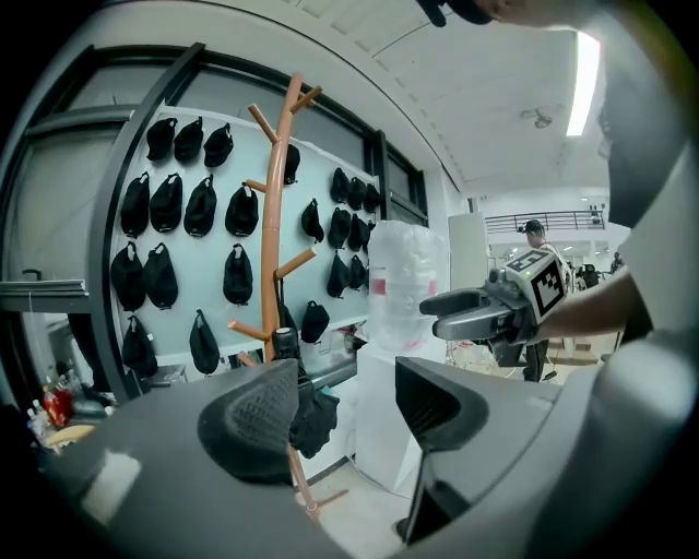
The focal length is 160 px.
Given pixel 297,298 and pixel 421,200, the farther one from the lens is pixel 421,200.
